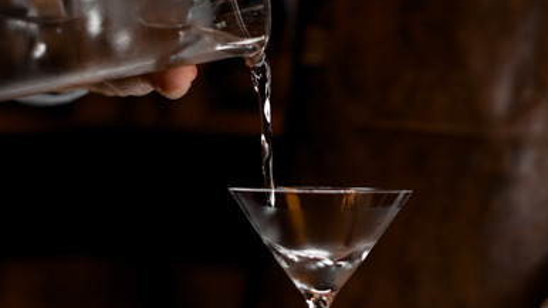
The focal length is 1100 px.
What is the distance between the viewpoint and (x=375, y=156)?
1.67 m

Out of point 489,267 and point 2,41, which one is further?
point 489,267

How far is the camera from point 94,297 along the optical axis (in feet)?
8.94

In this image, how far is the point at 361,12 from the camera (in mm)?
1699

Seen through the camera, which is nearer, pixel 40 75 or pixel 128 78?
pixel 40 75

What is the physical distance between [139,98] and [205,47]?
1338 millimetres

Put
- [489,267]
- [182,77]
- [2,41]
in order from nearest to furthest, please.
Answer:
[2,41]
[182,77]
[489,267]

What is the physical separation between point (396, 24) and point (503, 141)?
243 mm

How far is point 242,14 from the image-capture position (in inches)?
41.1

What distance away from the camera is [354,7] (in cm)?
171

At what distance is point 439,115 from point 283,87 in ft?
2.61

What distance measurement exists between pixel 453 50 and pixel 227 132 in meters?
0.73

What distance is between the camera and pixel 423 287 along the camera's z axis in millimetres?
1636

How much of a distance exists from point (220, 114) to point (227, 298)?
52 centimetres

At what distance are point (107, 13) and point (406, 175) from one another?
0.75 m

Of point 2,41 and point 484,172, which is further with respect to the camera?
point 484,172

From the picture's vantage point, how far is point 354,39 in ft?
5.58

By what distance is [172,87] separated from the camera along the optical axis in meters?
1.22

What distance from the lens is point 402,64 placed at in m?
1.67

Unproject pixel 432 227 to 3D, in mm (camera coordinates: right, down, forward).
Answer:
(238, 111, 1634)

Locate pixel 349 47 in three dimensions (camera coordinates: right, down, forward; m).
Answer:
(0.12, -0.17, 1.70)

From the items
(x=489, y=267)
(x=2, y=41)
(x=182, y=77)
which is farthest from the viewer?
(x=489, y=267)

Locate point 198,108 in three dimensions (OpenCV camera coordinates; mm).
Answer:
(-164, -98, 2388)
